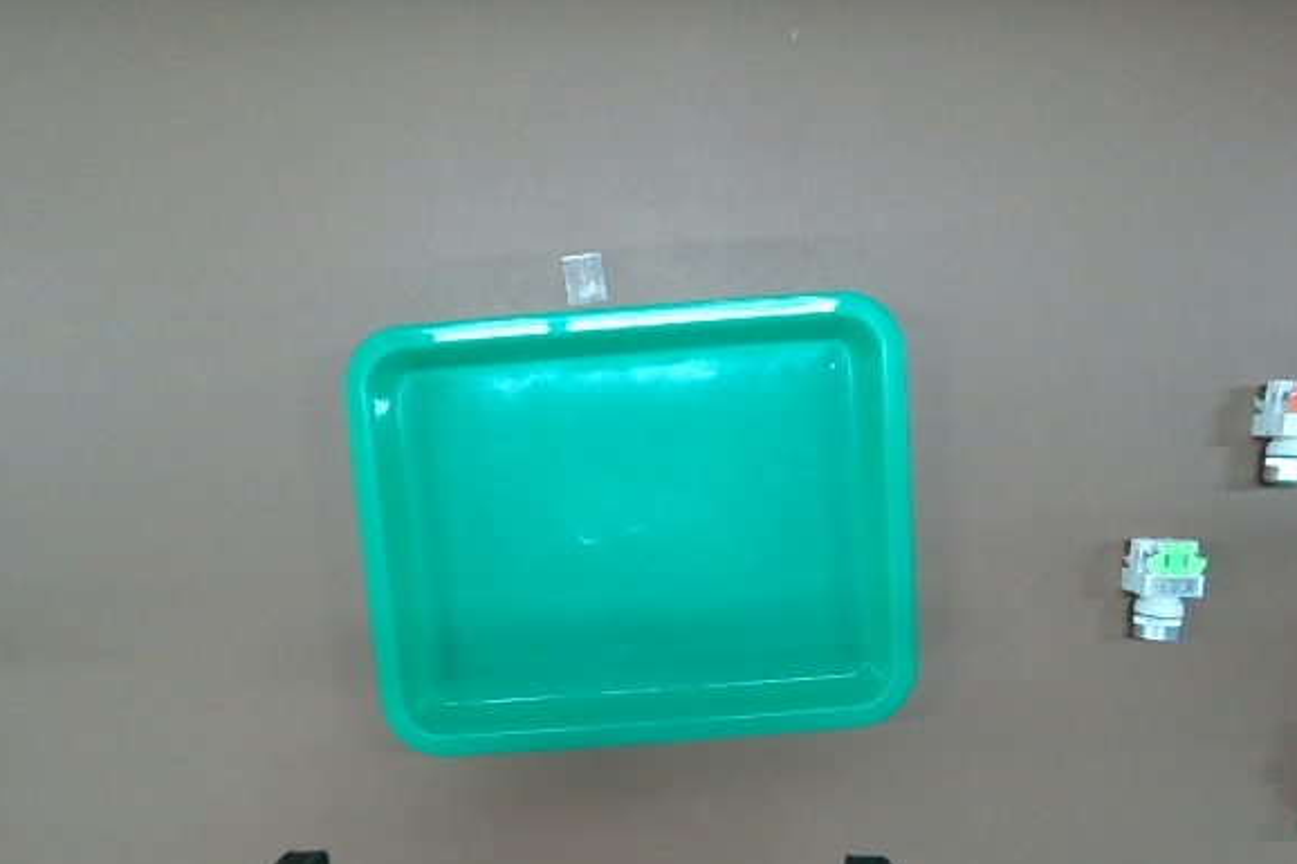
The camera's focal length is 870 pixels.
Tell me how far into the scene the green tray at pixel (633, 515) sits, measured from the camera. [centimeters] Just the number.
55.0
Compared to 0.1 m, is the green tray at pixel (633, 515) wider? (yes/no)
yes
